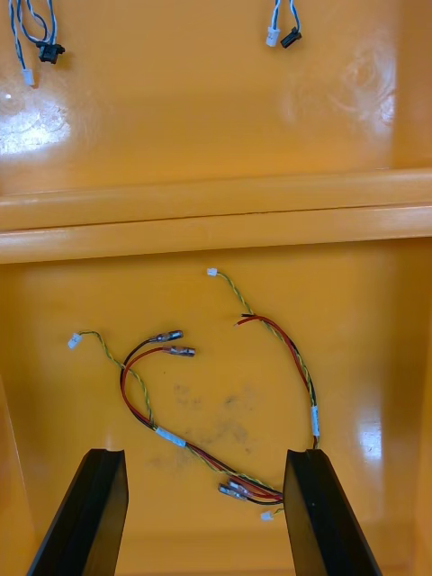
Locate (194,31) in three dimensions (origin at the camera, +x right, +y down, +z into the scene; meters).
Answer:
(-0.008, -0.145, 0.198)

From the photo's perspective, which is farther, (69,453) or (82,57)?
(69,453)

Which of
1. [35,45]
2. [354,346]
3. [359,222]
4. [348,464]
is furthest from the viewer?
[348,464]

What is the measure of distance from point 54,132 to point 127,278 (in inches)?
3.86

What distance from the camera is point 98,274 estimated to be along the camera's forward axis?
0.757 feet

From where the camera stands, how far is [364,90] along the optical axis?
205 millimetres

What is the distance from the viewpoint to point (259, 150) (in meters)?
0.214

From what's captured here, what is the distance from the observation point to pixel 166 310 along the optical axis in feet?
0.773

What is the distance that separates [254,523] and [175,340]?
16.2 cm

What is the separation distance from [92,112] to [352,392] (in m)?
0.249

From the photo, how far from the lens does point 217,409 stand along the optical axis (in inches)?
9.90

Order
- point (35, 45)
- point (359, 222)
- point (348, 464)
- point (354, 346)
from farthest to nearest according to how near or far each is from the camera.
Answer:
point (348, 464) → point (354, 346) → point (35, 45) → point (359, 222)

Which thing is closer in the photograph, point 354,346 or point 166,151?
point 166,151

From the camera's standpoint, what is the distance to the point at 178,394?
24.9 cm

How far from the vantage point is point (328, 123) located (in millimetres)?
210

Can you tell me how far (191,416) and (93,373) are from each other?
0.075 metres

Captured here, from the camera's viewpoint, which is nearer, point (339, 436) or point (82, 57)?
point (82, 57)

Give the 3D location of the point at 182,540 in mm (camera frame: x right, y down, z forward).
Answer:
(-21, 200, 278)

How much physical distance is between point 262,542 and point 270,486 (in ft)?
0.173

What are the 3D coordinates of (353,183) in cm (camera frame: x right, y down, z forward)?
(6.4, -4.6, 15.6)

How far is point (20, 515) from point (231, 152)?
12.03 inches

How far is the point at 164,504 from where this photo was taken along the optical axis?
0.887 feet

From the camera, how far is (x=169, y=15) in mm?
197
